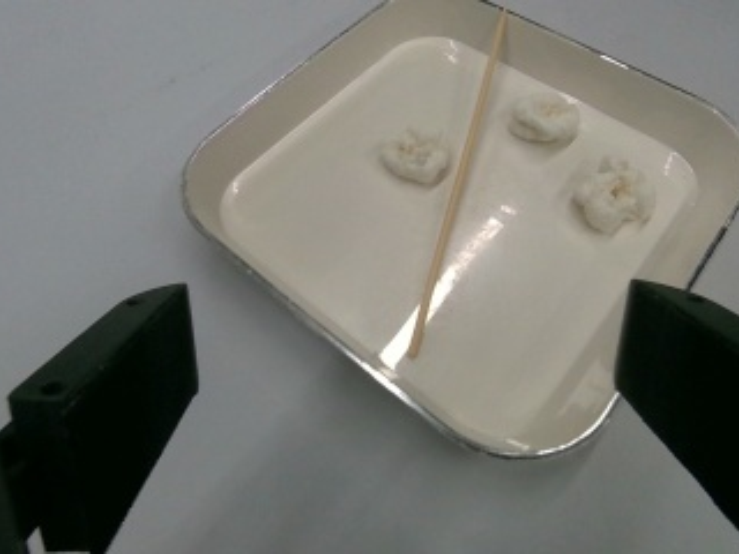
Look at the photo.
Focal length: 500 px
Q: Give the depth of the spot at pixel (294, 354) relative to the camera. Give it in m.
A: 0.154
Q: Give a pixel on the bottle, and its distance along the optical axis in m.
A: can't see any bottle
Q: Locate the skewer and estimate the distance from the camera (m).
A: (458, 188), 0.181 m
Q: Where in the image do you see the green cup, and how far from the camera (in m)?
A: green cup not found
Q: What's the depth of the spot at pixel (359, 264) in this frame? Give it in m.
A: 0.167
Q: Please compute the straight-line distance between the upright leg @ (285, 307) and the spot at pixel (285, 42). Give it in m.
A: upright leg not found
